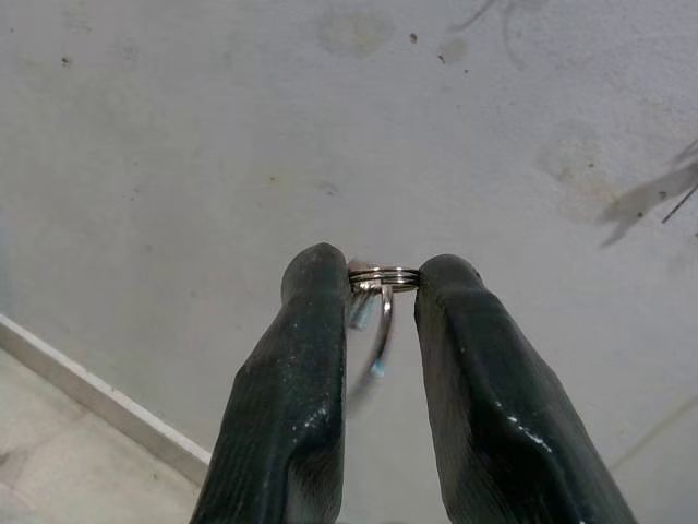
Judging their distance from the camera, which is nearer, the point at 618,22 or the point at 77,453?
the point at 618,22

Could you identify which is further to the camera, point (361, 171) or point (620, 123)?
point (361, 171)

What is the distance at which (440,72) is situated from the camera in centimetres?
43.1

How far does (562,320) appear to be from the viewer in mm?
474

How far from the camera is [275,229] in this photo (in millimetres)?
562

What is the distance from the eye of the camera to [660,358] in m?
0.454

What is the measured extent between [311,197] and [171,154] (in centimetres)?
20.5

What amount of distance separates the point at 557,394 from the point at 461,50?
421 millimetres

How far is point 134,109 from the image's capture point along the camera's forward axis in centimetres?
57.5

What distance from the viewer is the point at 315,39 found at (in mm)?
460

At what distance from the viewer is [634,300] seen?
0.443 m

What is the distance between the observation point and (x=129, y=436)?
0.858 metres

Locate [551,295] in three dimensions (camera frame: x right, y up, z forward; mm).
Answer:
(216, -43, 469)

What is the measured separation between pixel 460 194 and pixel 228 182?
0.290 metres

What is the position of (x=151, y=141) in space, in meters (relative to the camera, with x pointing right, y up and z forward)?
(-0.261, 0.150, 0.584)

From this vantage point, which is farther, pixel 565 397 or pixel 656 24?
pixel 656 24

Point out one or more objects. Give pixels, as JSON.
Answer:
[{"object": "metal key ring", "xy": [384, 277]}]

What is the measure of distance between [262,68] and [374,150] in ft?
0.511
